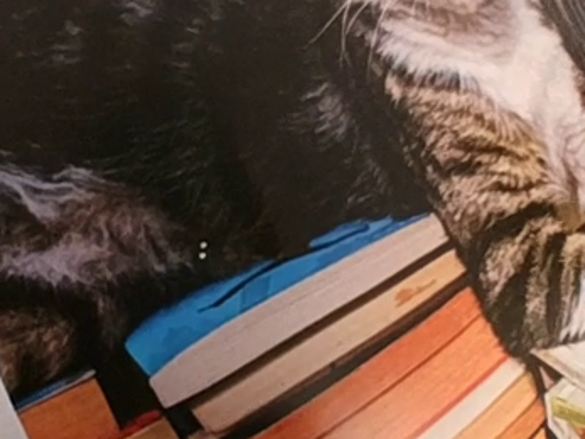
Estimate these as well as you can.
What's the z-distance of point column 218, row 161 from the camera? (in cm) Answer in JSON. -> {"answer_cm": 12.6}
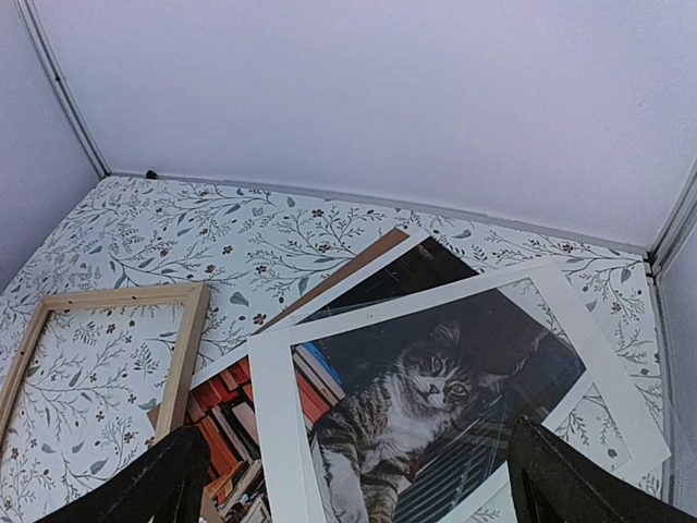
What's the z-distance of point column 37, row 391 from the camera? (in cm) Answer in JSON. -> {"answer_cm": 38.5}
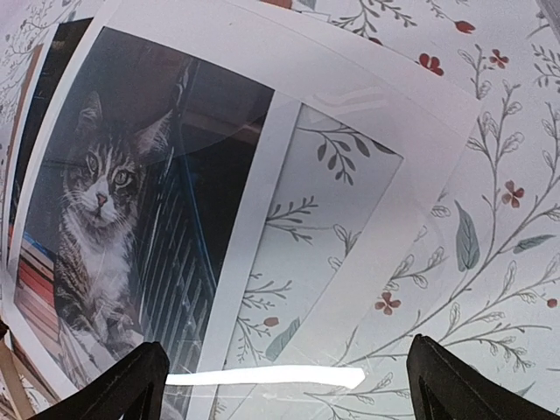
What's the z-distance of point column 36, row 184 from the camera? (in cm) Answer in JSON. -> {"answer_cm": 21.0}
